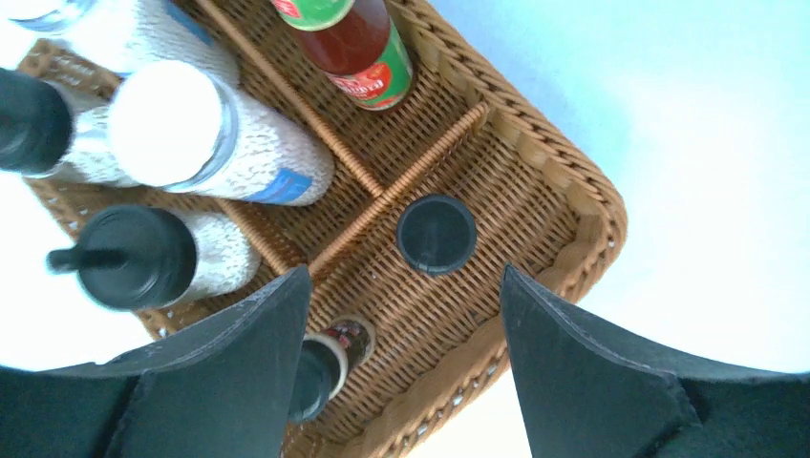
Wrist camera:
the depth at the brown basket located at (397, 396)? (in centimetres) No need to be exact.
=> 31
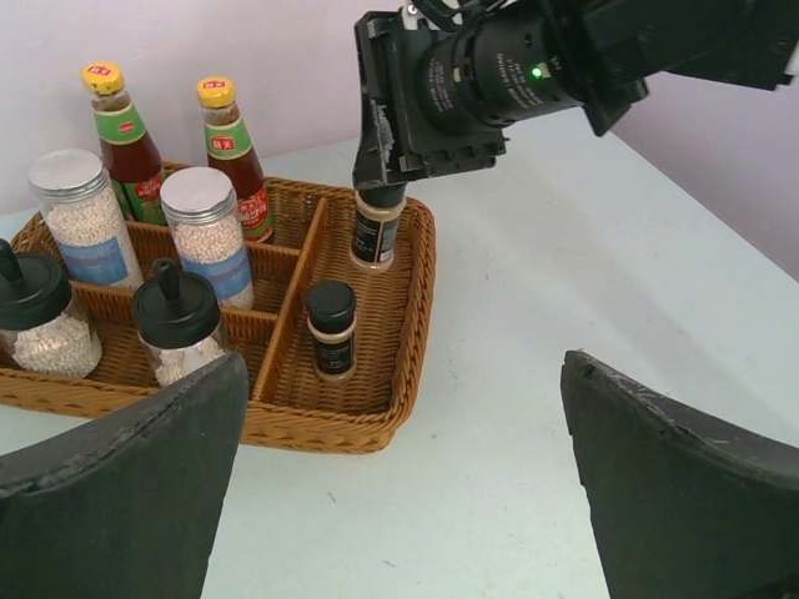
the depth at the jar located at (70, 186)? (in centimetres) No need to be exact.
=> 43
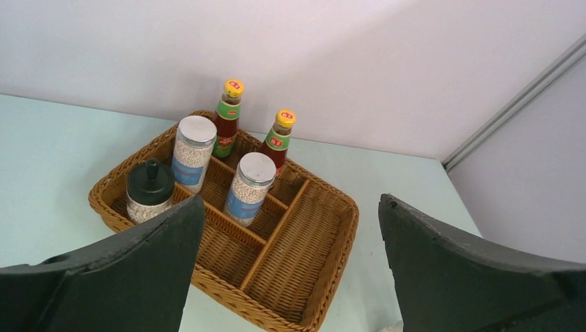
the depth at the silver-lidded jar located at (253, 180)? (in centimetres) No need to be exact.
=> 43
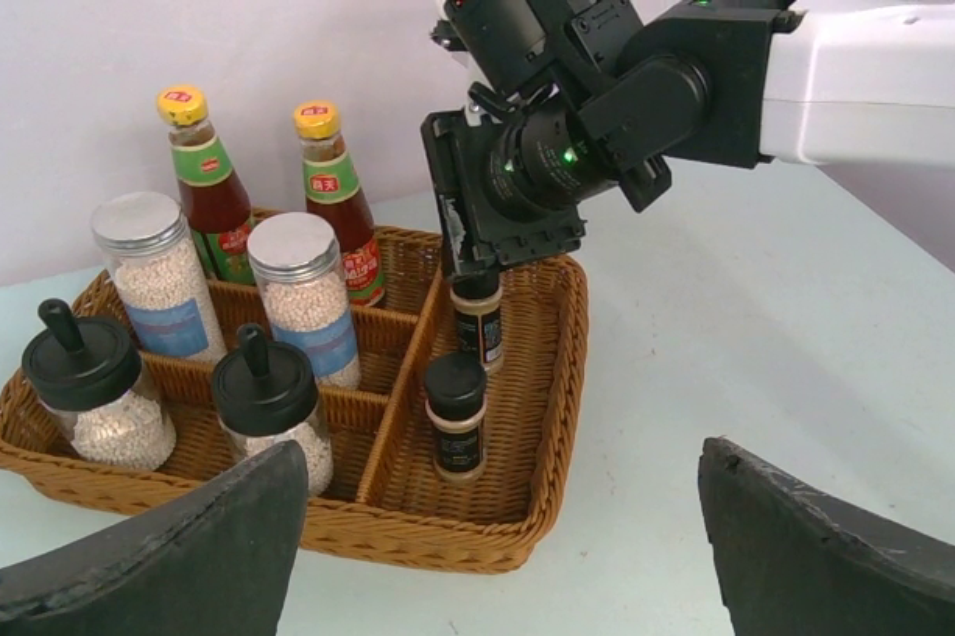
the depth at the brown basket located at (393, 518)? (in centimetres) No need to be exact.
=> 42
